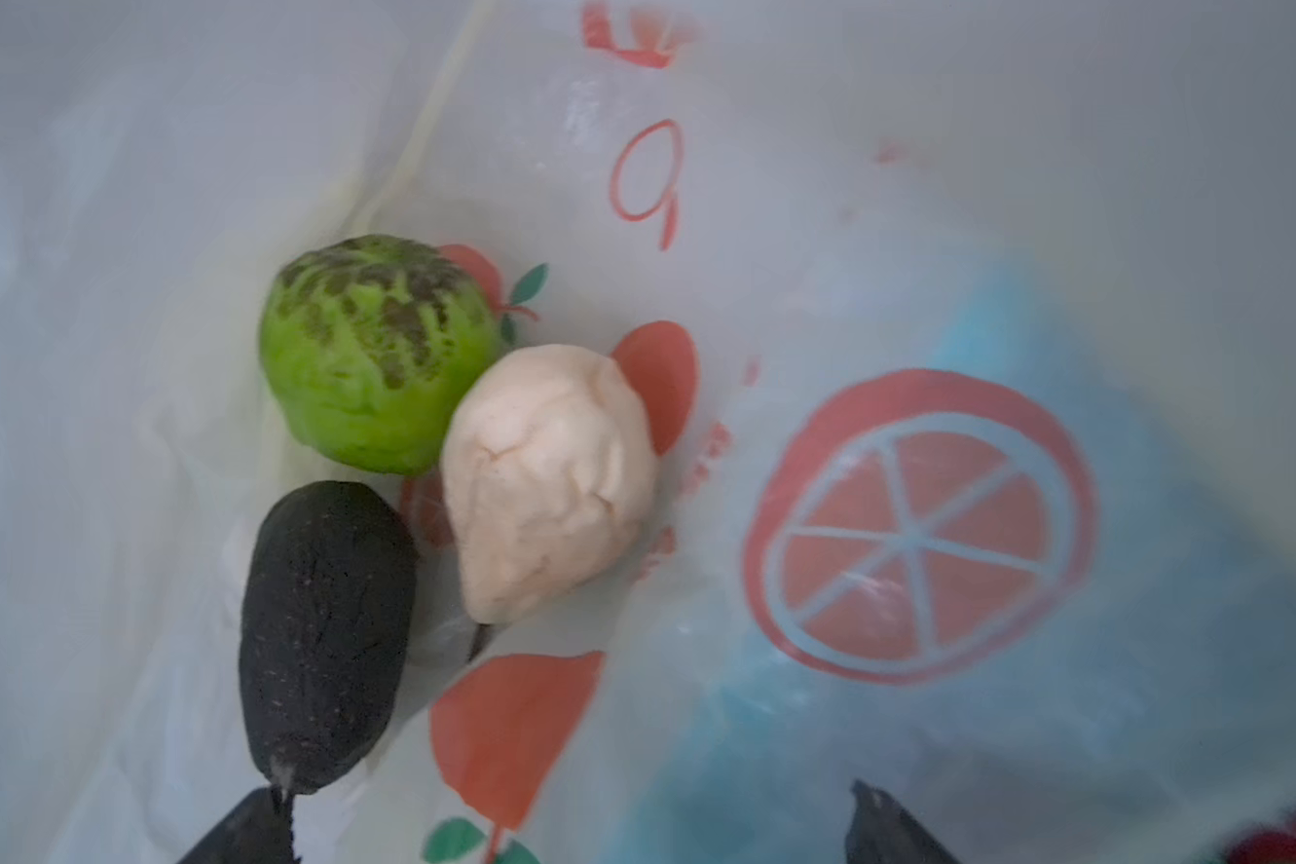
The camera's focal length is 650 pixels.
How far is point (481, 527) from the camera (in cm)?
17.9
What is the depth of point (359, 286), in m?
0.196
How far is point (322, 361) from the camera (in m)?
0.193
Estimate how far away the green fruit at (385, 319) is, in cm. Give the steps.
Real span ≈ 6.9 cm
Edge pixels: (309, 445), (430, 247)
Span in pixels = sqrt((430 - 309)^2 + (445 - 247)^2) = 232 px
Depth = focal length * real span / span in pixels = 650 * 6.9 / 232 = 19.3 cm
